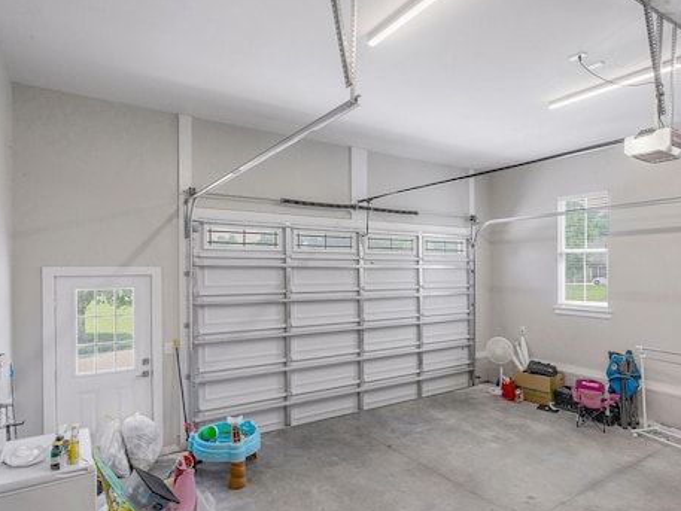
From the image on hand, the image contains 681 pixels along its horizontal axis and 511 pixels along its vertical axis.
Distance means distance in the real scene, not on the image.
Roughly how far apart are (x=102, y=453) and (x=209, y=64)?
3.47 meters

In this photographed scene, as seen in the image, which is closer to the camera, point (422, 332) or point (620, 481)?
point (620, 481)

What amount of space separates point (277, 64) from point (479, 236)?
4.98m

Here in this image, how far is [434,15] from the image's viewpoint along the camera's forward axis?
297 cm

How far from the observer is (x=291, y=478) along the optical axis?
406 centimetres

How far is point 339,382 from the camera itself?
585cm

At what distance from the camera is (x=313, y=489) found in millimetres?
3856

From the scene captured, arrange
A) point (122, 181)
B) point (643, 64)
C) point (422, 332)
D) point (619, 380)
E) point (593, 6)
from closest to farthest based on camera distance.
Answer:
point (593, 6) → point (643, 64) → point (122, 181) → point (619, 380) → point (422, 332)

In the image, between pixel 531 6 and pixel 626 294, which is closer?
pixel 531 6

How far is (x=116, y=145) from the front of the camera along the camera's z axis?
447cm

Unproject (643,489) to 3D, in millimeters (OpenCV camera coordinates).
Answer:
(2697, 2085, 3746)

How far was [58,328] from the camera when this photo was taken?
13.6ft

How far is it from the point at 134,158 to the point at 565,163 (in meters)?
5.92

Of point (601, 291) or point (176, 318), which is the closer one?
point (176, 318)

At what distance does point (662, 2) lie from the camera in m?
2.77

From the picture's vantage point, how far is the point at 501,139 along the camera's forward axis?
5.87m

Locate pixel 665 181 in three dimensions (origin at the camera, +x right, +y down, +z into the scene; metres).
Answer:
(4.10, -0.94, 5.37)

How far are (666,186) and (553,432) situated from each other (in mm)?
3382

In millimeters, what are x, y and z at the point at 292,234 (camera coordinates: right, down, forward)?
(-602, -262, 5541)

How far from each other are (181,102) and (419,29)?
2.58 metres

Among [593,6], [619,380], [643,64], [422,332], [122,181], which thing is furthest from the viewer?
[422,332]

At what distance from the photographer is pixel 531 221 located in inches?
276

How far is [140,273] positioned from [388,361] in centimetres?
358
